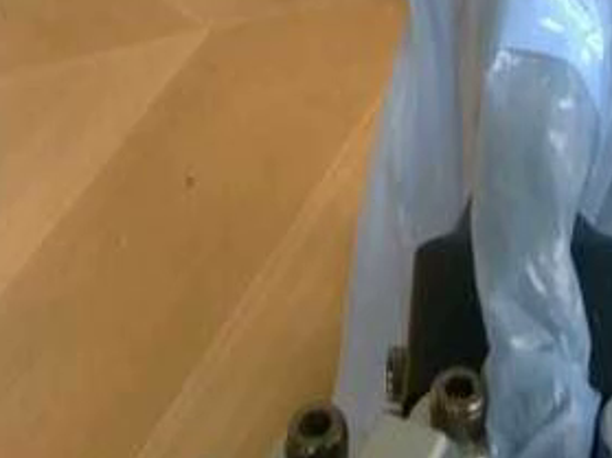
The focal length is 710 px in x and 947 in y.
depth to the surface at (x=345, y=147): 0.514 meters.
measured depth of the surface at (x=25, y=82): 0.602 meters.
the surface at (x=426, y=402) range from camera: 0.097 meters.
the surface at (x=88, y=421) z-depth: 0.478 meters.
true distance the surface at (x=25, y=82) to the surface at (x=18, y=108): 0.019 meters.
nearest pick (the surface at (x=466, y=408), the surface at (x=235, y=119)): The surface at (x=466, y=408).
camera depth of the surface at (x=18, y=108): 0.592 meters.
true distance the surface at (x=235, y=119) to the surface at (x=426, y=402): 0.459 meters.
